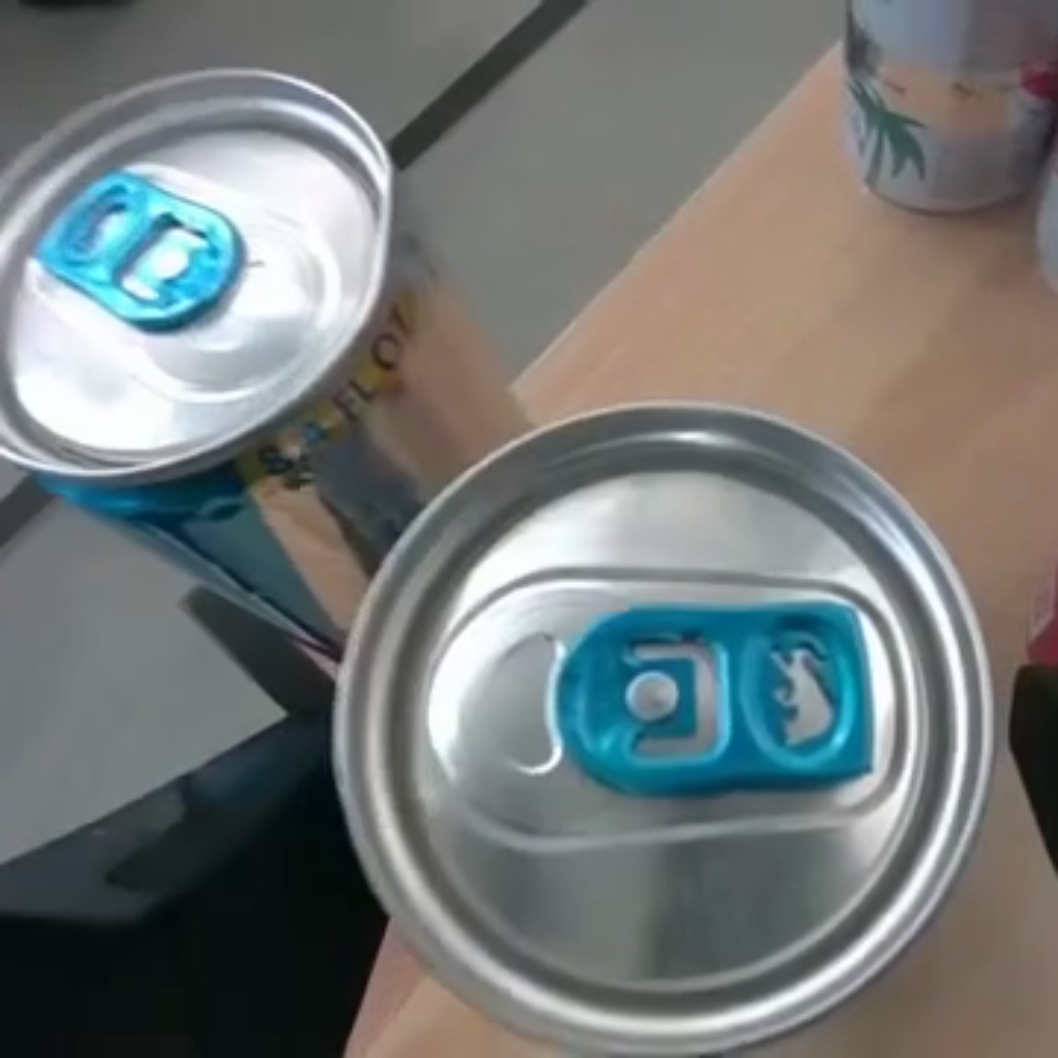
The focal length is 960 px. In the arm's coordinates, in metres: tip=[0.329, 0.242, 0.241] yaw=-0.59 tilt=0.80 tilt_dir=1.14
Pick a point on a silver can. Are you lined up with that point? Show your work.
Silver can: at (665, 709)
Where the gripper would land, going straight down: (725, 703)
Offset right in the picture ≈ -0.002 m
Offset up in the picture ≈ -0.009 m
Picture right, in the arm's axes = (cos(yaw), sin(yaw)) = (cos(-0.59), sin(-0.59)) = (0.831, -0.556)
Picture up, in the arm's axes = (-sin(yaw), cos(yaw)) = (0.556, 0.831)
Move = offset right * picture right + offset up * picture up = -0.002 * (0.831, -0.556) + (-0.009) * (0.556, 0.831) = (-0.007, -0.006) m
Target = tip + move = (0.329, 0.242) + (-0.007, -0.006) = (0.322, 0.236) m
Length of the move = sqrt((-0.007)^2 + (-0.006)^2) = 0.009 m
Lined up (within 0.02 m)? 0.009 < 0.02, so yes
